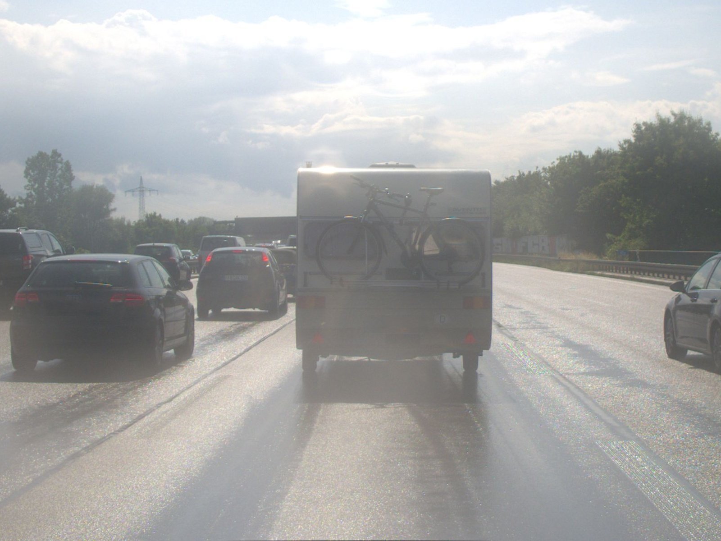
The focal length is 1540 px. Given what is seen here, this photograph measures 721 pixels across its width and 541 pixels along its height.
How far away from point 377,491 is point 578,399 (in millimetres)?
6287

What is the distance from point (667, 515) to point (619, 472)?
1.68 metres

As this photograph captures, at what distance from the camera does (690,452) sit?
11273 mm

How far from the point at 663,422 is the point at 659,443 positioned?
5.72 feet

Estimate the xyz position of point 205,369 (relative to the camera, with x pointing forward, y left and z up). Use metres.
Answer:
(18.46, 1.85, -1.17)

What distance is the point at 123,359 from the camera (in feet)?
57.8

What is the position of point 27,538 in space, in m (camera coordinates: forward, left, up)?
(8.03, 1.73, -1.38)

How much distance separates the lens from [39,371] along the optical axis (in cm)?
1805

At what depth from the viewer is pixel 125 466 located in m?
10.4

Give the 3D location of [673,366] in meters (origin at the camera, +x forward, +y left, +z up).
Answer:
(19.15, -3.88, -1.18)

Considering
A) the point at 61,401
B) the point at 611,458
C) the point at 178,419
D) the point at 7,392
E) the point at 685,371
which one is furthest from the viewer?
the point at 685,371

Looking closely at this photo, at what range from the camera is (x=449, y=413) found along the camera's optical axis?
16.6 meters

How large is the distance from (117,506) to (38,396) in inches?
254

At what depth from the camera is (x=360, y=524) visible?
8.32 metres

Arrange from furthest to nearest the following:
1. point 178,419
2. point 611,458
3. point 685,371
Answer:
point 685,371
point 178,419
point 611,458

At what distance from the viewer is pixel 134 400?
48.3ft

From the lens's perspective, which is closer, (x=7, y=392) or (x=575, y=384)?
(x=7, y=392)

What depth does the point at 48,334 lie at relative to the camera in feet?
57.1

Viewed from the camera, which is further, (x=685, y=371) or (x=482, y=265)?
(x=685, y=371)

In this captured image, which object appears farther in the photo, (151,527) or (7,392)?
(7,392)

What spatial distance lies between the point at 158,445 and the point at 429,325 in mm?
5643

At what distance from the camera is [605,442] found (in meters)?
11.9

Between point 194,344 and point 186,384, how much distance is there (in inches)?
143
